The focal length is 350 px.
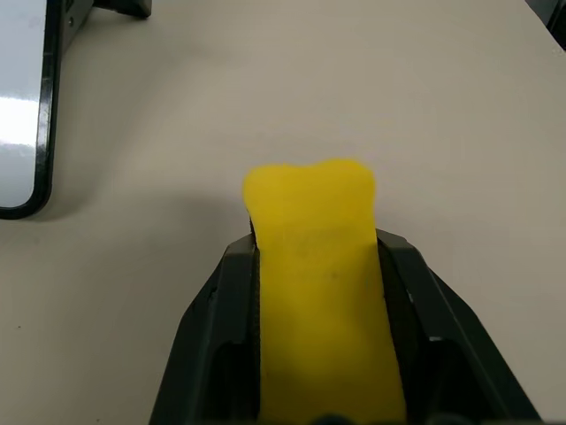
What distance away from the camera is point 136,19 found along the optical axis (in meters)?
0.182

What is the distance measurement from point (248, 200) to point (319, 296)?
0.030m

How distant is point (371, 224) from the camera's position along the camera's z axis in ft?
0.288

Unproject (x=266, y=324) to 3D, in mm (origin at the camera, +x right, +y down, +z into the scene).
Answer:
(-3, 25, 77)

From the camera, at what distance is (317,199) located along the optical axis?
9.0cm

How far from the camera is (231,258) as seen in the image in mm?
81

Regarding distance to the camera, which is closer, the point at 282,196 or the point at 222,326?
the point at 222,326

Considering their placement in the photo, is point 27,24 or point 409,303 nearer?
point 409,303

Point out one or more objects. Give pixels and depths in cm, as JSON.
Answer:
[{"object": "small yellow rectangular eraser", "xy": [311, 258], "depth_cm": 8.3}]

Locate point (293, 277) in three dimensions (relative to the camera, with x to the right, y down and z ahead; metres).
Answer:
(0.003, 0.015, 0.081)

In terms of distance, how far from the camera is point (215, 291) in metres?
0.073

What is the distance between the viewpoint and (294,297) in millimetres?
79

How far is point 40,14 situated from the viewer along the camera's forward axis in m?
0.116

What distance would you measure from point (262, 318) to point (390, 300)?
0.092 feet

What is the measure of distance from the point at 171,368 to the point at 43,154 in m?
0.092

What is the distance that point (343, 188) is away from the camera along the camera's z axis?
0.091 metres

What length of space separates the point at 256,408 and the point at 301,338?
0.054 ft
